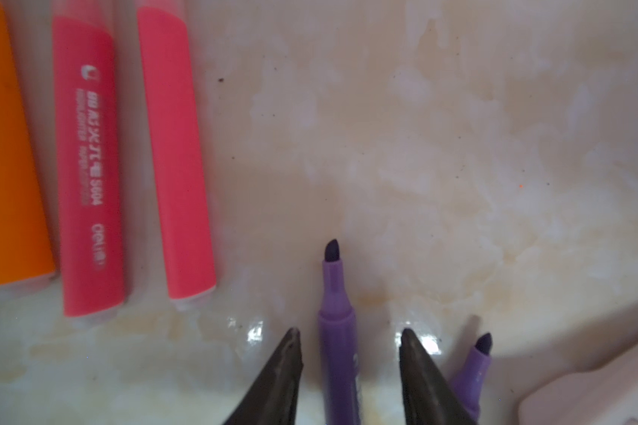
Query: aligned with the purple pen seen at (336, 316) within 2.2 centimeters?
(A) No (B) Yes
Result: B
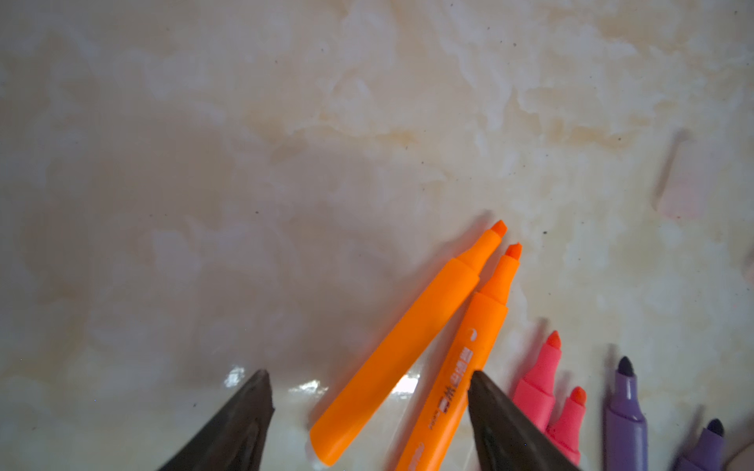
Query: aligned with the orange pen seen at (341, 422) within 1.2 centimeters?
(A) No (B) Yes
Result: A
